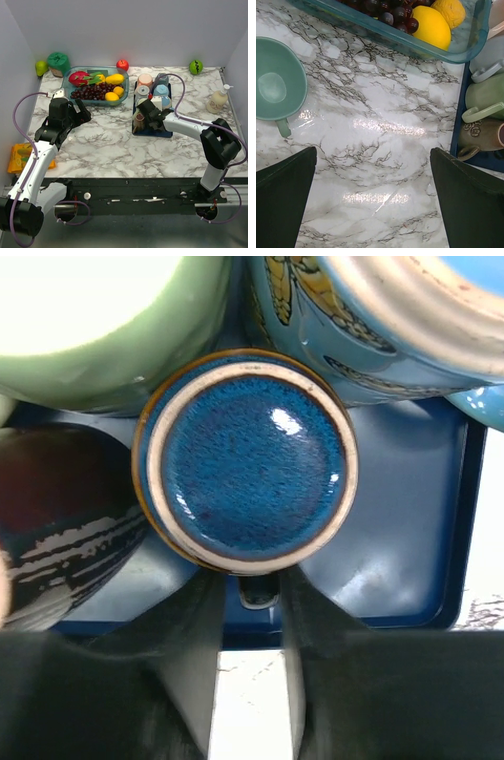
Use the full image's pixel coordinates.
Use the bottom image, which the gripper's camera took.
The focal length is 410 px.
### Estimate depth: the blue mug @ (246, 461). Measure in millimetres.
97

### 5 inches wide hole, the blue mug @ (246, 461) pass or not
yes

